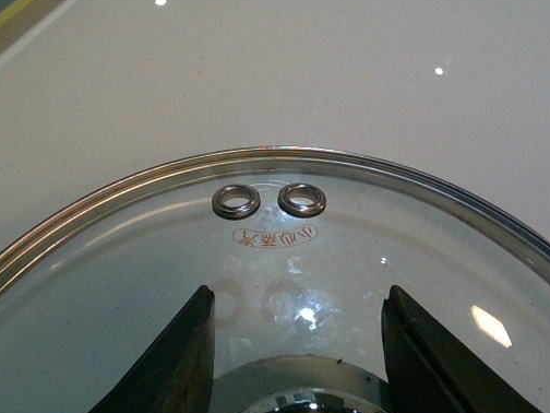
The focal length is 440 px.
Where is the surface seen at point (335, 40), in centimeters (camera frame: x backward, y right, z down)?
(-23.7, 3.3, -8.9)

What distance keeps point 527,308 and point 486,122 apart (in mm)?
95

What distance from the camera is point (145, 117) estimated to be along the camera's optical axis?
19.6 centimetres

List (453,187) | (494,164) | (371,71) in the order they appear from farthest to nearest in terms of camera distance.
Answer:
1. (371,71)
2. (494,164)
3. (453,187)

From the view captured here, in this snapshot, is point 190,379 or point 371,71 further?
point 371,71

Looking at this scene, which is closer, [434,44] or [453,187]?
[453,187]

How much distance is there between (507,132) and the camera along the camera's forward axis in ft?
0.664

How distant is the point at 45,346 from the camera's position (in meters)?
0.138

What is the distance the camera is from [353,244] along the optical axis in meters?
0.157

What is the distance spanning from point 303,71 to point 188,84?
0.058 metres

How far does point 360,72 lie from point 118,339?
0.168 m

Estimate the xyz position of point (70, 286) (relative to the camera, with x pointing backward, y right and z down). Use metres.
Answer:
(-0.148, -0.071, 0.028)

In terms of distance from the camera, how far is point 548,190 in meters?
0.182

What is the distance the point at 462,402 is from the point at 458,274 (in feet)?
0.297

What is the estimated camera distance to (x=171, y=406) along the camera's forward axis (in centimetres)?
6.5

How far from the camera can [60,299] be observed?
14.5 centimetres

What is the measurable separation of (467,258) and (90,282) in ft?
0.431

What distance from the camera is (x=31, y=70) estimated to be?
8.29 inches

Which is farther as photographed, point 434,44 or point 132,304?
point 434,44

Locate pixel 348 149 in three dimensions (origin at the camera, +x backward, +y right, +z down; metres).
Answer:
(-0.190, 0.032, -0.025)

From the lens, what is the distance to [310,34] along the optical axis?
23.9 centimetres

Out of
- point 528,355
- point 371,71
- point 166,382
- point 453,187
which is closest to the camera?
point 166,382

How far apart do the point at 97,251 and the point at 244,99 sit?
9.8 centimetres
